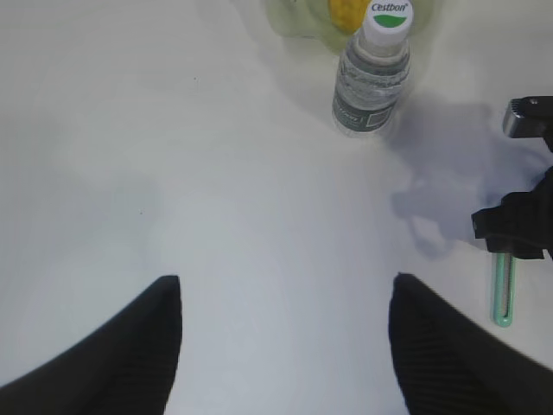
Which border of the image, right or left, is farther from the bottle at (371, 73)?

left

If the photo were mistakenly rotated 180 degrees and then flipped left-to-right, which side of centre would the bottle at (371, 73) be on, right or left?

right

